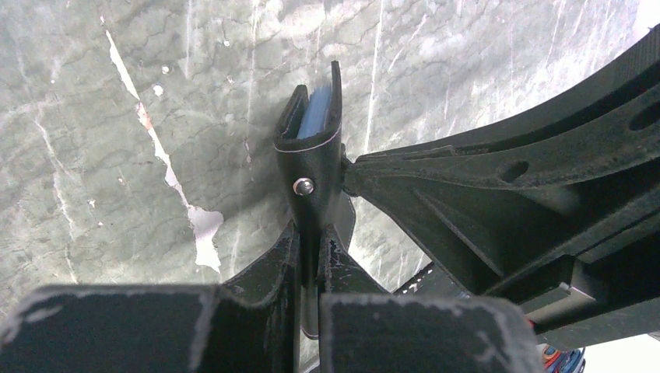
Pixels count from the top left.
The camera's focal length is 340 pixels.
[request] Check whether the distance from the camera to the wallet at <315, 148> is below 30 centimeters. Answer in JSON.
[reply] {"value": true}
[request] Distance from the wallet at <315, 148> to point <182, 116>? (in centimeters) Answer in JSON.
[reply] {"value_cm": 7.3}
[request] Report the point-to-point distance between point <162, 280> and point <268, 185>. (in centimeters) Answer in JSON.
[reply] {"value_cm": 6.8}
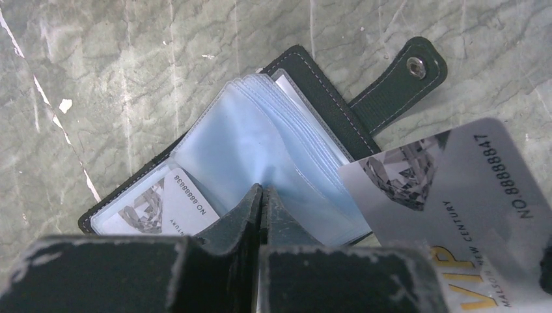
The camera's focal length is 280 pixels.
[request] Check whether the distance from the camera to the card holder at <322, 88> is below 9 centimeters. Answer in JSON.
[reply] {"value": false}
[request] Distance from point <534, 134> to point <386, 122>? (in centimeters) Answer in JSON.
[reply] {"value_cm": 7.6}
[request] Report the point-to-point distance between point <307, 186> and the card holder at <322, 88>. (in centimeters) Answer in JSON.
[reply] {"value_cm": 5.1}
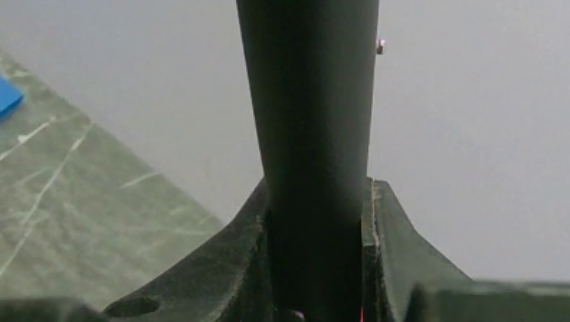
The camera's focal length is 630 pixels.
[request] Check whether the distance from the camera to the card holder at <308, 46> is below 3.9 centimeters. Answer in JSON.
[reply] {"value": false}
[request] Distance from the card holder at <308, 46> to point <121, 157>? (in centimeters) Answer in JSON.
[reply] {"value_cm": 67.8}
[request] Report the point-to-point distance between point <36, 81> and point <559, 128>. (in centimeters) Answer in JSON.
[reply] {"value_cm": 58.0}
